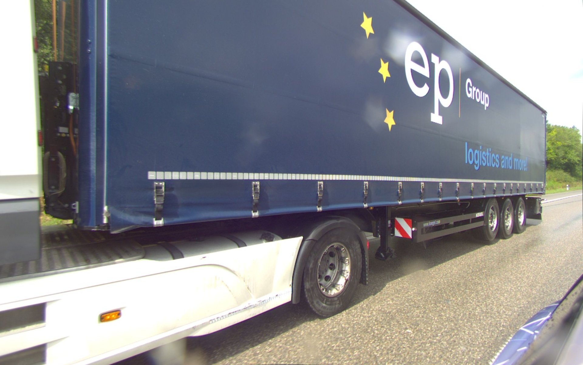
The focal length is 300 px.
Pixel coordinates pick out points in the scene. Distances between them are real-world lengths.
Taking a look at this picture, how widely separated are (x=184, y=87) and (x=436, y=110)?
4205 mm

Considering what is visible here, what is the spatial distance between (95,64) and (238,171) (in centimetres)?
114

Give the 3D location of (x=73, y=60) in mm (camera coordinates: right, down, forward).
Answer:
(-1281, -682, 1798)

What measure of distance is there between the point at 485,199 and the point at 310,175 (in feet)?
19.5

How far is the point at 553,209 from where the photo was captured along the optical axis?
15.1 metres

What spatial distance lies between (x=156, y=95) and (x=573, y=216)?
1695 centimetres

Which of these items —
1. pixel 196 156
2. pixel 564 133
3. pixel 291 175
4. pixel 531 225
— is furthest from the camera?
pixel 564 133

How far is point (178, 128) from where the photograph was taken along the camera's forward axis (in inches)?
85.1

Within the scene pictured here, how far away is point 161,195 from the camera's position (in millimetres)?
2146

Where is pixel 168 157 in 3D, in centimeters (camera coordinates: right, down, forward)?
(-85, -15, 215)

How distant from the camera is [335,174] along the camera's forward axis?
10.3 feet

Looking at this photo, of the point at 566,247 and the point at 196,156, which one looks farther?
the point at 566,247

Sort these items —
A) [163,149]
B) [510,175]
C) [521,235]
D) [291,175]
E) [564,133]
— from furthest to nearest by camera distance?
[564,133], [521,235], [510,175], [291,175], [163,149]

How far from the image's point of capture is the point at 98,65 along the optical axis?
1.88m

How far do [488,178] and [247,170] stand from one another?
637 centimetres

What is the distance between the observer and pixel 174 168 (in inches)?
85.4

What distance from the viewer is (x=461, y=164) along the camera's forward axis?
5403mm

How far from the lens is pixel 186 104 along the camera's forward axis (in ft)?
7.29

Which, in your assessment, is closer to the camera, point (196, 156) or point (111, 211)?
point (111, 211)

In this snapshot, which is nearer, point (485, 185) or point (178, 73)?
point (178, 73)

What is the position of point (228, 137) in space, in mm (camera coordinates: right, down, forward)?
(-478, -320, 2433)

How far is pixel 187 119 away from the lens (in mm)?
2231

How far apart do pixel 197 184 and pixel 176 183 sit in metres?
0.16
